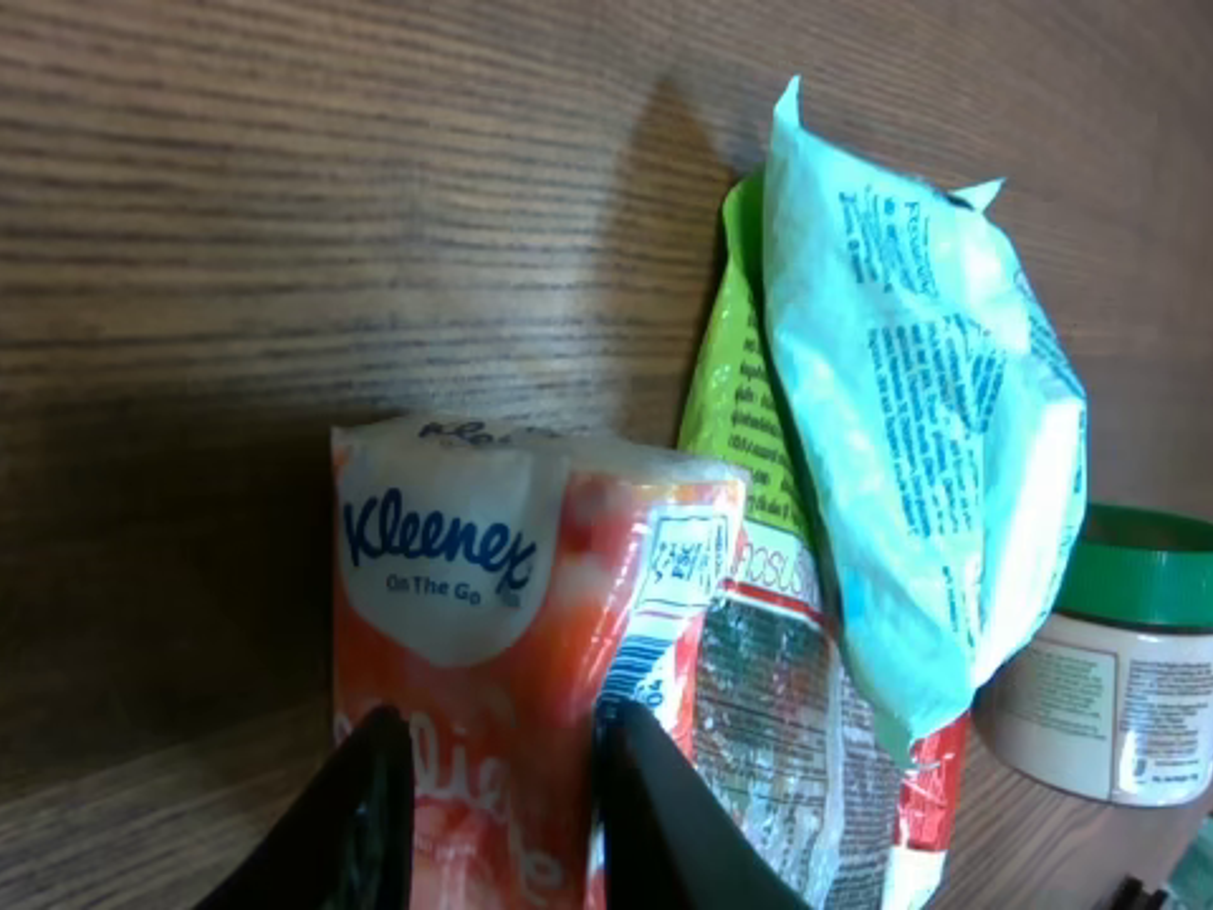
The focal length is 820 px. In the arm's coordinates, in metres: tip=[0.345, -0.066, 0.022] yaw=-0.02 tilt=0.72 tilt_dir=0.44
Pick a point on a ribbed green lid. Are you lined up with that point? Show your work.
Ribbed green lid: at (1158, 567)
Where the gripper would land if lowered straight down: (504, 747)
Offset right in the image ~ 0.236 m
Offset up in the image ~ -0.019 m (as if seen from straight overhead; perspective puts the point's pixel above the landing spot)
Image right, in the arm's axes = (cos(yaw), sin(yaw)) = (cos(-0.02), sin(-0.02)) = (1.000, -0.020)
Image up, in the arm's axes = (-sin(yaw), cos(yaw)) = (0.020, 1.000)
Move = offset right * image right + offset up * image up = 0.236 * (1.000, -0.020) + (-0.019) * (0.020, 1.000) = (0.236, -0.024) m
New position = tip + move = (0.345, -0.066) + (0.236, -0.024) = (0.581, -0.090) m
Length of the move = sqrt(0.236**2 + (-0.024)**2) = 0.237 m
Lined up (within 0.02 m)? 0.237 >= 0.02, so no
